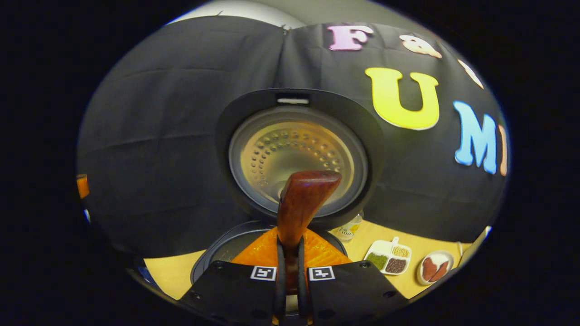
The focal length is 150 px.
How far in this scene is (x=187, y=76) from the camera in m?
0.46

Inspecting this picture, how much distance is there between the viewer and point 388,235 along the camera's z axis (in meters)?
0.40

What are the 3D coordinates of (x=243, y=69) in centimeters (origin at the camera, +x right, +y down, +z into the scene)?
(-30.0, -67.0, 67.1)

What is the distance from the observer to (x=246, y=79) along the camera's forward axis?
704 millimetres

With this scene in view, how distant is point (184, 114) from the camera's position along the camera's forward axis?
0.52 m

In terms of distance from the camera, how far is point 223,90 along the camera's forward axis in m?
0.63

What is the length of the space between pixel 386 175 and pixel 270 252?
59.6cm

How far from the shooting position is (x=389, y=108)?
1.501 feet

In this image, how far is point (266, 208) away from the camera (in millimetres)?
238

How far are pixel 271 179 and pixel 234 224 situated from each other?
2.441 feet

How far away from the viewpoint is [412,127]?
412 mm

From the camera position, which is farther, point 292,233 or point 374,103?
point 374,103

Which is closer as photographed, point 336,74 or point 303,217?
point 303,217

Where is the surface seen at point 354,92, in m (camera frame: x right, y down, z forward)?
(0.286, -0.383, 0.546)

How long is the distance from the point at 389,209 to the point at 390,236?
0.528ft

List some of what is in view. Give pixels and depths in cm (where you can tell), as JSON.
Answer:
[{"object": "wooden spoon", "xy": [301, 203], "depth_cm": 8.4}, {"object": "divided tray", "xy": [389, 260]}, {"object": "table", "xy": [172, 271]}]

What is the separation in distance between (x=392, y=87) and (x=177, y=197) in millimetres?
1147

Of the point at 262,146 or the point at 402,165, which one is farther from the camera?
the point at 402,165
